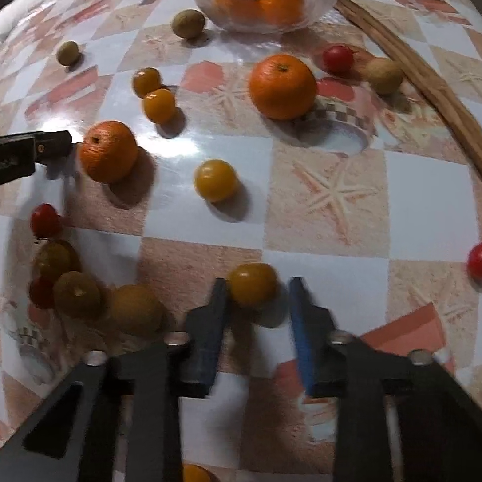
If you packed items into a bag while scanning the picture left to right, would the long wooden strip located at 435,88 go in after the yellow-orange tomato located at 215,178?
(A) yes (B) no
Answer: A
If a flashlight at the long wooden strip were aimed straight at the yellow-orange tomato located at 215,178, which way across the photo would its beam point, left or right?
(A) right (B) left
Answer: B
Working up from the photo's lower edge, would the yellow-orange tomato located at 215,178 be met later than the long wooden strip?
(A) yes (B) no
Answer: B
